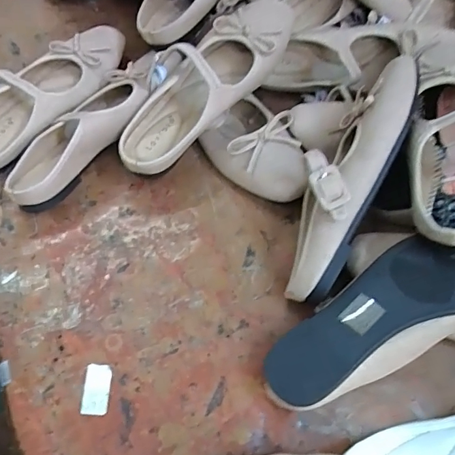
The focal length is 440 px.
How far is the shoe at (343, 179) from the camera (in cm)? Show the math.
Edges: (405, 54), (288, 299)
Actual span across the view ~ 24.8 cm
Span in pixels = sqrt((405 - 288)**2 + (299 - 54)**2) = 272 px
Distance = focal length * actual span / span in pixels = 440 * 24.8 / 272 = 40.1 cm
